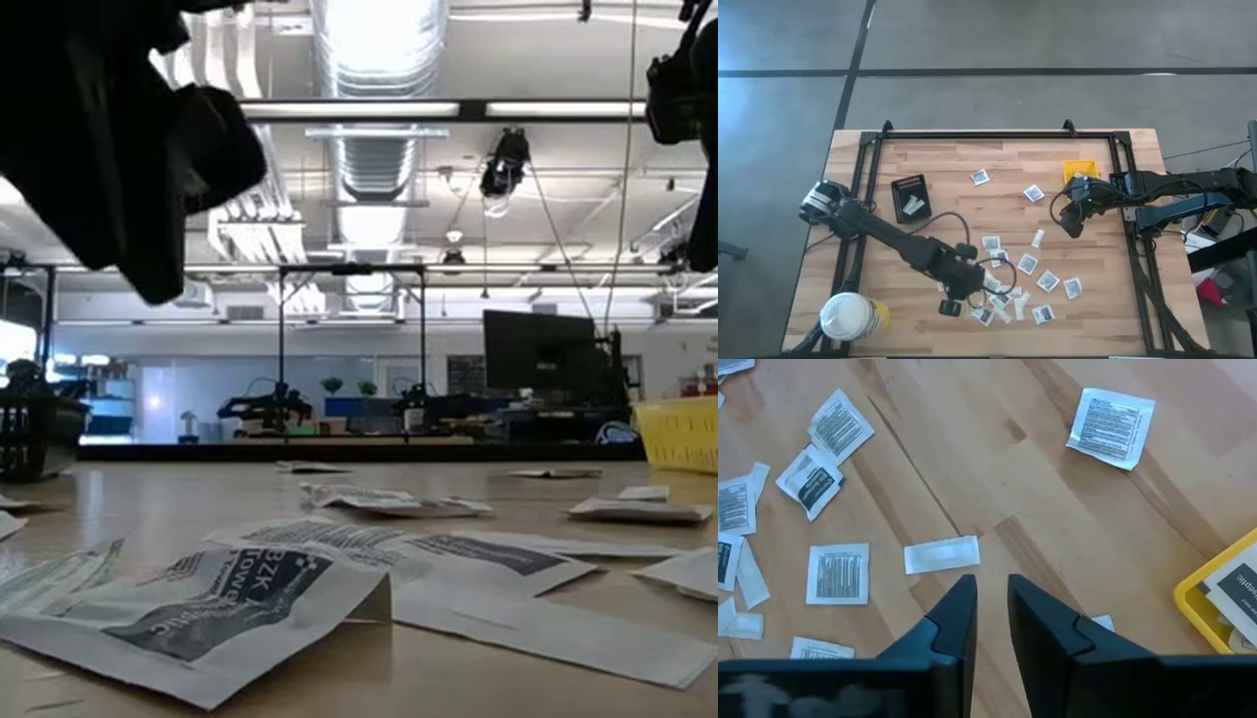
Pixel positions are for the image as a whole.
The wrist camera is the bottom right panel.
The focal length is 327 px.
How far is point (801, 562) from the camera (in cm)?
28.3
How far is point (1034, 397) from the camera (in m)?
0.254
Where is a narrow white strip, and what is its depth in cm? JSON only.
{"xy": [940, 554], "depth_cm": 25.4}
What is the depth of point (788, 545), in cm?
28.9
